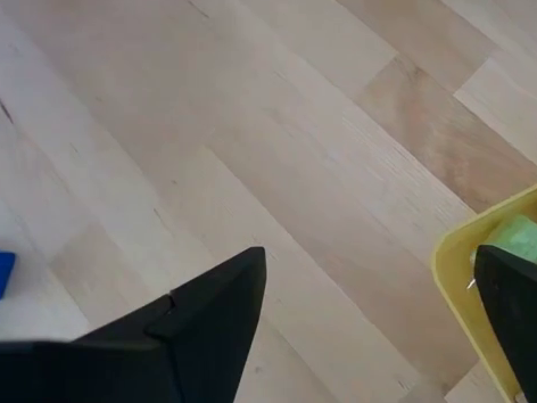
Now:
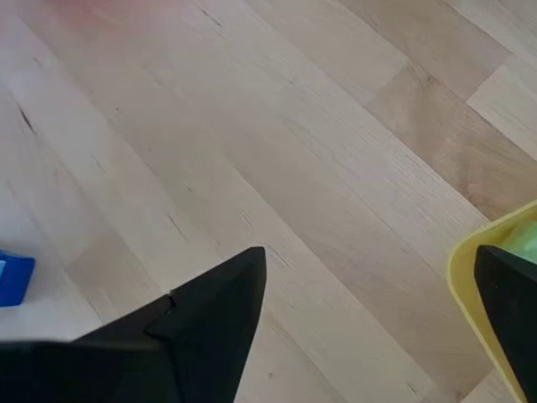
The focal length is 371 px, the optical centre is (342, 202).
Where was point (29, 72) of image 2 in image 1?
[8, 62]
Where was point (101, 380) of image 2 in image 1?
on the gripper
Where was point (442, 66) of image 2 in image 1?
[429, 59]
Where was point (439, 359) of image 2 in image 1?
[426, 351]
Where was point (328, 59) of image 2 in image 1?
[315, 52]
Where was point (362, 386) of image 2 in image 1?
[349, 379]
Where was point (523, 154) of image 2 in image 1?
[510, 147]
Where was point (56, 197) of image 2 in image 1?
[37, 191]
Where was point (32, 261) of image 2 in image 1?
[13, 256]
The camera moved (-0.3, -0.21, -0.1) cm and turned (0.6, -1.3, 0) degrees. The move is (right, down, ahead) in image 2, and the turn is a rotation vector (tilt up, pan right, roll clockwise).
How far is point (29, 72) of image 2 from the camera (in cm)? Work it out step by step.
Same point in image 1: (8, 62)
Lens distortion: small
With the camera's turn undone = (8, 62) rotated by (-0.6, 1.3, 0) degrees = (24, 69)
Parallax in x = 24 - 29 = -5 px, too small to triangulate
Depth ~ 30.6 cm
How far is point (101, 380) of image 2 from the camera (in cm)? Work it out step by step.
Same point in image 1: it moves with the camera, so can't triangulate
Depth ~ 4.4 cm
